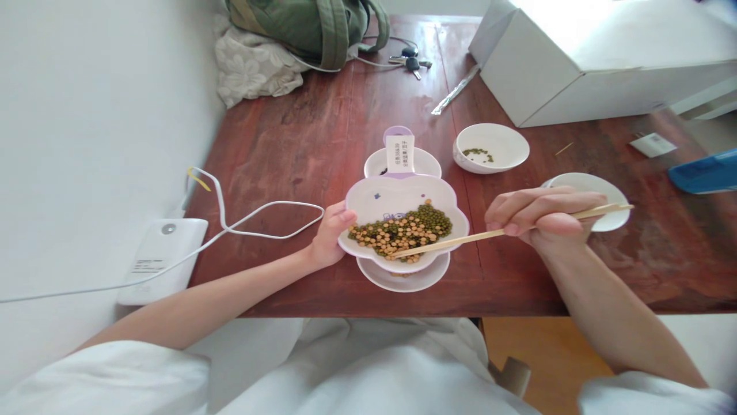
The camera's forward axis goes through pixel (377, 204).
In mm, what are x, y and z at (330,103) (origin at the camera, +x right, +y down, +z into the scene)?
(-103, -290, 396)

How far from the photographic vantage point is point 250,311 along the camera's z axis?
0.255 metres

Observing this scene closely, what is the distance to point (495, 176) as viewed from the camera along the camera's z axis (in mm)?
344

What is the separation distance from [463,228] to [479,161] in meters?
0.219

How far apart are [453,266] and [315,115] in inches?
18.32

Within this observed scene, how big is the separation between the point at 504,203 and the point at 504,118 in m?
0.368

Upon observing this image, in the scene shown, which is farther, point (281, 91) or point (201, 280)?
point (281, 91)

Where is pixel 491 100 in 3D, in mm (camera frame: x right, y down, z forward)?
(259, -314, 415)

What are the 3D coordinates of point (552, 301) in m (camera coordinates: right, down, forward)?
(0.255, 0.188, 0.265)

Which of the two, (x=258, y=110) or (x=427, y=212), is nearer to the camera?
(x=427, y=212)

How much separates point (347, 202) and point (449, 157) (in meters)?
0.261

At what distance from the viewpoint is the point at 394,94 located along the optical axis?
16.22 inches

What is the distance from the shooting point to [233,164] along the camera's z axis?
0.339 metres

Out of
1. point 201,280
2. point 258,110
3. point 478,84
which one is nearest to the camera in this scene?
point 201,280

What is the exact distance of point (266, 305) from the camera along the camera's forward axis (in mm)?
258

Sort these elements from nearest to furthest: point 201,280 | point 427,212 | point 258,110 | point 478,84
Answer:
1. point 427,212
2. point 201,280
3. point 258,110
4. point 478,84

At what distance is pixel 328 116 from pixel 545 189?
0.405 m

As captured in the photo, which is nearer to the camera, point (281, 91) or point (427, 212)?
point (427, 212)

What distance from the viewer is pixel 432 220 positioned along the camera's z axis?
0.231 metres

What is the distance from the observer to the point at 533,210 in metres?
0.151

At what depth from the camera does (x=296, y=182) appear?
326 millimetres

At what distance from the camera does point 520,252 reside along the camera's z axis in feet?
0.946

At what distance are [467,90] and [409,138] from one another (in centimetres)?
38.5
